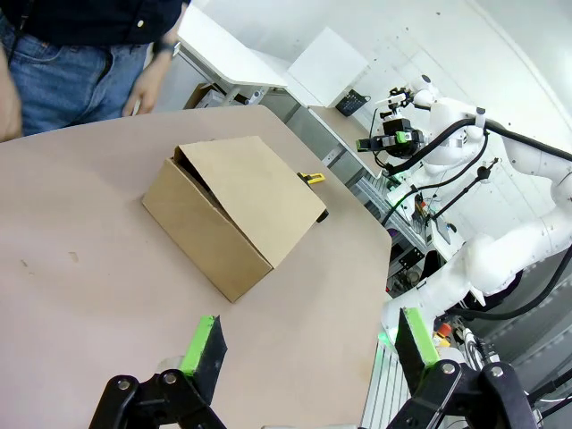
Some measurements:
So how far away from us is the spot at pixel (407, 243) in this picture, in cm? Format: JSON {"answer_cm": 218.0}
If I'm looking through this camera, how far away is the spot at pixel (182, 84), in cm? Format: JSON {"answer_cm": 208.3}
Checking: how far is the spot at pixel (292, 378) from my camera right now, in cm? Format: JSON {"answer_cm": 38.1}
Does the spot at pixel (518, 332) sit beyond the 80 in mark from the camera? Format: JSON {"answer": true}
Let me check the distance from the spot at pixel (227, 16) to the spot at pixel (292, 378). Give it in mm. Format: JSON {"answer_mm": 2142}
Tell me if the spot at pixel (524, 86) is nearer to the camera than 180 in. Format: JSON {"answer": true}
